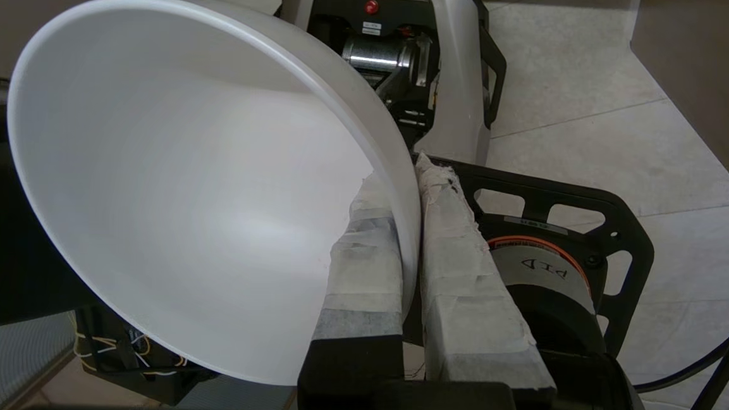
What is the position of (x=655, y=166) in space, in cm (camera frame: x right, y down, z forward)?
(79.1, -10.4, 107.5)

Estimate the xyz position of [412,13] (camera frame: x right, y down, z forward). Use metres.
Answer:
(0.100, -0.401, 0.843)

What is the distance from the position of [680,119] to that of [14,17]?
1.571m

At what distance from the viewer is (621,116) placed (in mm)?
1034

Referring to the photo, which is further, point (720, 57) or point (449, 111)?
point (449, 111)

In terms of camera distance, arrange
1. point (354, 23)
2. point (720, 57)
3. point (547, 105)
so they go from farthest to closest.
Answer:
1. point (547, 105)
2. point (354, 23)
3. point (720, 57)

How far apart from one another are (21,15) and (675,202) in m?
1.688

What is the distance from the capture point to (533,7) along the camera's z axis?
3.169ft

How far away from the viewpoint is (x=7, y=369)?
111.1cm

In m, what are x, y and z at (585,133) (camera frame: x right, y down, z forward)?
(0.603, -0.194, 1.088)

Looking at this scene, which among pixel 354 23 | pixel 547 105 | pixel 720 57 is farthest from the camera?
pixel 547 105

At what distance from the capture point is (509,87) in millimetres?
1082

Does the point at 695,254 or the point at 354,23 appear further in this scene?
the point at 695,254

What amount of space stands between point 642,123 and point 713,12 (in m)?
0.603

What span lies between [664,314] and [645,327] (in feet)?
0.267

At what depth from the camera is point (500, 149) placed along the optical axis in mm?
1190

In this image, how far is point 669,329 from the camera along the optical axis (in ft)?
4.384

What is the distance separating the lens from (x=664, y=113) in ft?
3.281

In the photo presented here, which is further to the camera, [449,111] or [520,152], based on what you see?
[520,152]

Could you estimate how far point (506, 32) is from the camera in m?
1.013

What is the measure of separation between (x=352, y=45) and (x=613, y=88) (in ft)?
2.194

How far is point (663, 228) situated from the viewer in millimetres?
1156

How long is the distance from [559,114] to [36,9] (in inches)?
50.74
